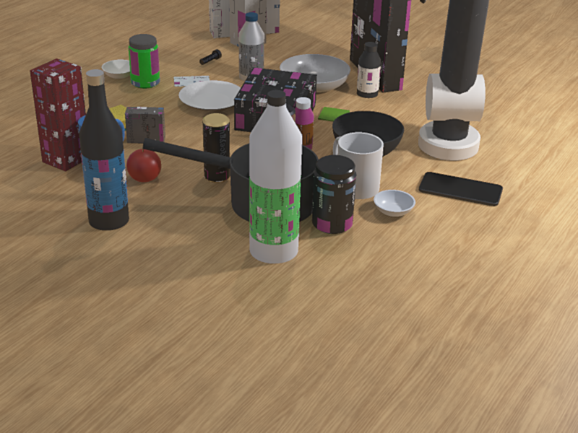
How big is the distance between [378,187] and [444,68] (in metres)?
0.285

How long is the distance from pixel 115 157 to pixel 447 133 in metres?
0.721

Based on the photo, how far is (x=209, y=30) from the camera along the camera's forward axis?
8.480 feet

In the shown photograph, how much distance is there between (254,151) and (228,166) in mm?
231

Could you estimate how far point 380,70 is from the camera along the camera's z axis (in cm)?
227.0

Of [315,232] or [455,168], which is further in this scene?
[455,168]

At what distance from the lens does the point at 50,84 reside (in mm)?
1836

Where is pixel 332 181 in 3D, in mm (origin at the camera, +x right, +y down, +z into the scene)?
(79, -63, 1704)

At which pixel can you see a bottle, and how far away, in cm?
(368, 71), 221.8 cm

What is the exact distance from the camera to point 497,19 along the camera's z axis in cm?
270.3

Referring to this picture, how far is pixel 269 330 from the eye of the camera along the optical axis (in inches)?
60.30

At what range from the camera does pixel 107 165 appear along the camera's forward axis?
1.687m

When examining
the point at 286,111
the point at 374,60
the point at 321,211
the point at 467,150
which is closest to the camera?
the point at 286,111

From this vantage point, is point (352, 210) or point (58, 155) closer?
point (352, 210)

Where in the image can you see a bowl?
[394,202]

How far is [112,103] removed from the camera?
220.1cm

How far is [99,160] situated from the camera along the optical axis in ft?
5.506

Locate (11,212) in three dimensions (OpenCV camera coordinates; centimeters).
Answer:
(-52.7, -0.8, 180.4)

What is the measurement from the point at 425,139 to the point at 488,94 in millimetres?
353
